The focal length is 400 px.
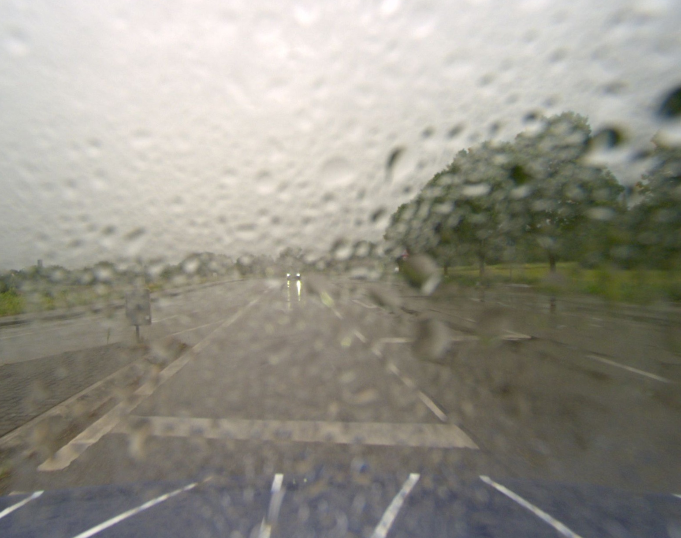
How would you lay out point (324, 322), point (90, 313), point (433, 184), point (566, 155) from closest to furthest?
point (324, 322), point (90, 313), point (566, 155), point (433, 184)

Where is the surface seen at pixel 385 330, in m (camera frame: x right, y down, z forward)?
(1.02, 1.56, 10.32)

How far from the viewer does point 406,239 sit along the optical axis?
2175 inches

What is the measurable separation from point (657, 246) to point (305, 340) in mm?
64421

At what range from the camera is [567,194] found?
25.9 metres

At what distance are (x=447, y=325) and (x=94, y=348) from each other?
8.95 meters

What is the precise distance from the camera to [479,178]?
3598cm

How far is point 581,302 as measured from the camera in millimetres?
22323

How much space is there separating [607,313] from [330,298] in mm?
12395

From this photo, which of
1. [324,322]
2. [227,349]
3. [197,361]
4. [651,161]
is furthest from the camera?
[651,161]

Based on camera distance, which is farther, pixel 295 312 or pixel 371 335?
pixel 295 312

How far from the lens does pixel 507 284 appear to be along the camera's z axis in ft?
105

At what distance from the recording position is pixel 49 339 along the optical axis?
10.2 metres

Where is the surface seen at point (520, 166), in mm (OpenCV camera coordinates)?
(10598, -6209, 26540)

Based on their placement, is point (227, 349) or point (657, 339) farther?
point (657, 339)

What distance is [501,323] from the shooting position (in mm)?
11544

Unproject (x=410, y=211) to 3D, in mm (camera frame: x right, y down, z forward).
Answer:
(7538, -6583, 48391)

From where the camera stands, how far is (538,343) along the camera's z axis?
8710mm

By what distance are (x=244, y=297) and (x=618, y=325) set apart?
17.4m

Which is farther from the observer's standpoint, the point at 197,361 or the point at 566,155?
the point at 566,155

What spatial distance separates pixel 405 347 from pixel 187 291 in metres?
25.7

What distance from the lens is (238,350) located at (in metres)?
8.20

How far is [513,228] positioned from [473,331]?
89.1 ft
